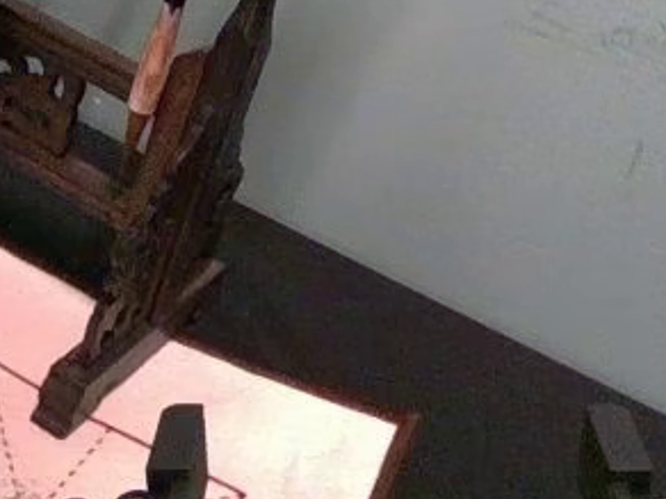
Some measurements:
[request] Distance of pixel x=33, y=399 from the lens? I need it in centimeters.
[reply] About 31.0cm
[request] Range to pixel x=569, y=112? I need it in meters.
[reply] About 0.386m
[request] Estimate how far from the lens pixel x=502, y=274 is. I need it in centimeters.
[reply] About 42.8cm
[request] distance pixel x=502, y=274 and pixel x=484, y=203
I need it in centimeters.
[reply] About 3.6cm
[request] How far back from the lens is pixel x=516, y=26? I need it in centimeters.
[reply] About 37.8cm
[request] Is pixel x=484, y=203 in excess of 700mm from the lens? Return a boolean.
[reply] False
